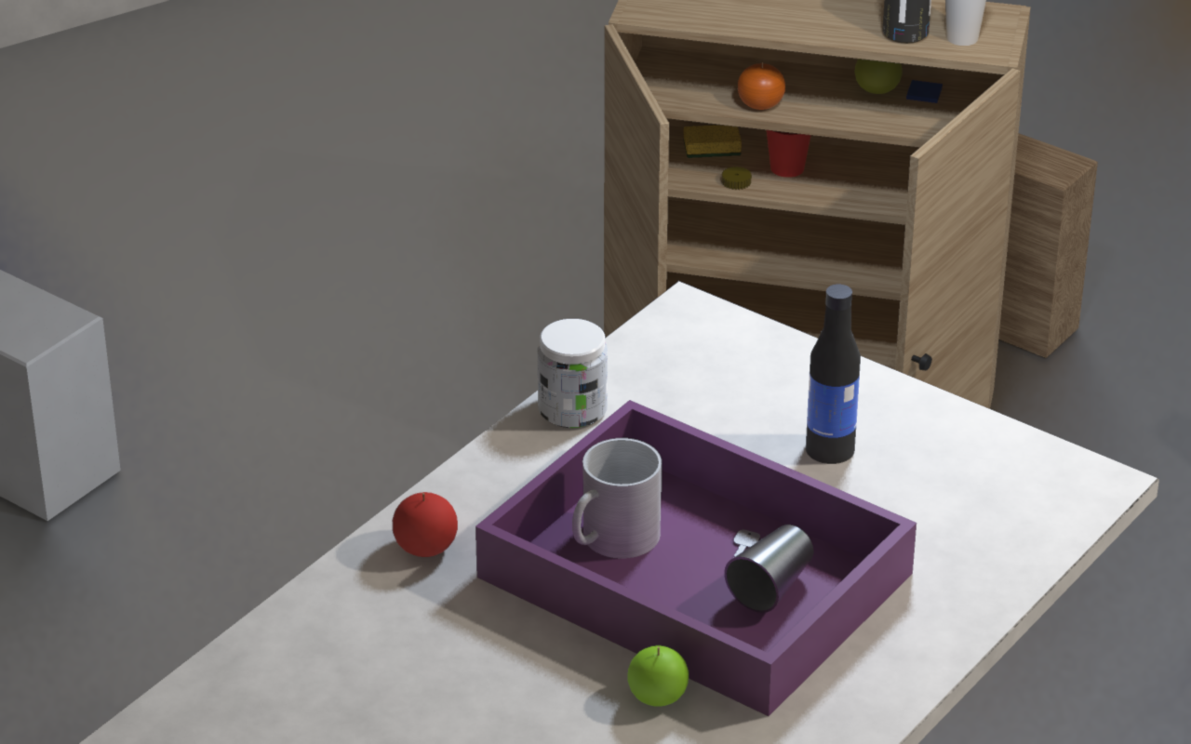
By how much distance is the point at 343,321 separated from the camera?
5411 mm

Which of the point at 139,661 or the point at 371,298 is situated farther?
the point at 371,298

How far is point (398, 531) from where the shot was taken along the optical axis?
3.42 m

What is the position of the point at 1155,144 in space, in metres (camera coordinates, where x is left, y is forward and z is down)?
(-1.107, 5.909, -0.450)

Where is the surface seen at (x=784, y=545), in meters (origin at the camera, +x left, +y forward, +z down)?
(-0.213, 3.362, 0.195)

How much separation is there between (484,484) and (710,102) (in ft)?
4.73

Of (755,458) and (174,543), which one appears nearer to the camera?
(755,458)

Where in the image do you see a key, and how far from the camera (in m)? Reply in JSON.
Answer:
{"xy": [745, 539], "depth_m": 3.468}

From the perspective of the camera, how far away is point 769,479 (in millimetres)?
3476

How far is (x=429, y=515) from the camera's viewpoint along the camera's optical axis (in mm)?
3411

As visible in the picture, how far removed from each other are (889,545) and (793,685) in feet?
0.69

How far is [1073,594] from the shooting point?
4.79 meters

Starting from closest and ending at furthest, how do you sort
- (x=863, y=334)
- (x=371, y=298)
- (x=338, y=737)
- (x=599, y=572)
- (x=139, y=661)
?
1. (x=338, y=737)
2. (x=599, y=572)
3. (x=139, y=661)
4. (x=863, y=334)
5. (x=371, y=298)

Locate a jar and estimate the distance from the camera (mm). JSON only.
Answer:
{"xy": [572, 373], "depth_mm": 3599}

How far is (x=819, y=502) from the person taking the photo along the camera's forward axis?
135.62 inches

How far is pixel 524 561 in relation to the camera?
3.36 meters

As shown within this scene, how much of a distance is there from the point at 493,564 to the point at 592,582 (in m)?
0.14

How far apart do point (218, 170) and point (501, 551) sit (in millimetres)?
2607

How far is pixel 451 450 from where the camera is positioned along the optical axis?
509.7cm
